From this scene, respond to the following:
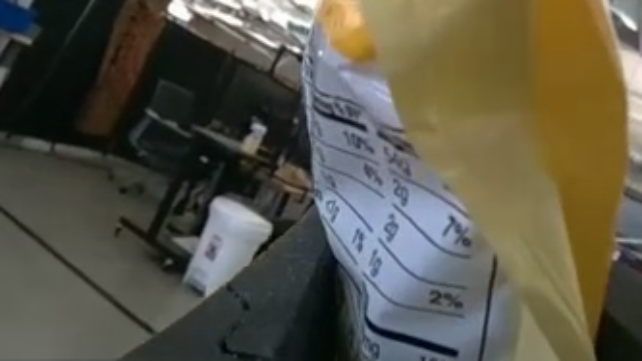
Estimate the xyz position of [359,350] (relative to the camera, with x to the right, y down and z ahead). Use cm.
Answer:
(0.5, 2.1, 8.0)

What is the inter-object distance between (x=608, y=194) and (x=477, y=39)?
0.022m

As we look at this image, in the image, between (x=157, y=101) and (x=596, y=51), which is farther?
(x=157, y=101)

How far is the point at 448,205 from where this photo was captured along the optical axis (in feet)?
0.223

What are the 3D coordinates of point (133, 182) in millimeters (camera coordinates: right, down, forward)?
(-1761, 4, 6086)

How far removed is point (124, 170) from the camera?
628.4 centimetres

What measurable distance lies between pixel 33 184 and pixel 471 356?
17.252 ft

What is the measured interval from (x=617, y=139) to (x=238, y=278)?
48mm

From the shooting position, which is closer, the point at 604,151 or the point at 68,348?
the point at 604,151

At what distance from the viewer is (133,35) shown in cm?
601.8

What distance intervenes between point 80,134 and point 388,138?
20.946ft

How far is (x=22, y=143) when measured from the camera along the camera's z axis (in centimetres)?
560.3

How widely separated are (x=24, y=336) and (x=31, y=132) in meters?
3.268

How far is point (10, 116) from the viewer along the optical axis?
17.787 feet

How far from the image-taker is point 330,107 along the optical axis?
7.6cm

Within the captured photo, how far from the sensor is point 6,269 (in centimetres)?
335.0

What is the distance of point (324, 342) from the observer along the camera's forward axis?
0.283 ft

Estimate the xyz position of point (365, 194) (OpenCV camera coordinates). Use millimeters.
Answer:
(5, 1, 75)

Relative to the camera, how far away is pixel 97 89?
596.8 centimetres

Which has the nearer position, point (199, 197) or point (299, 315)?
point (299, 315)

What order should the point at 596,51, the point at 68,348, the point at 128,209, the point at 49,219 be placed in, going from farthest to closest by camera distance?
1. the point at 128,209
2. the point at 49,219
3. the point at 68,348
4. the point at 596,51

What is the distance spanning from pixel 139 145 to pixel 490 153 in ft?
19.352

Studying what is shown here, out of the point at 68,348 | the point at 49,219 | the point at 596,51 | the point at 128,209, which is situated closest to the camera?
the point at 596,51
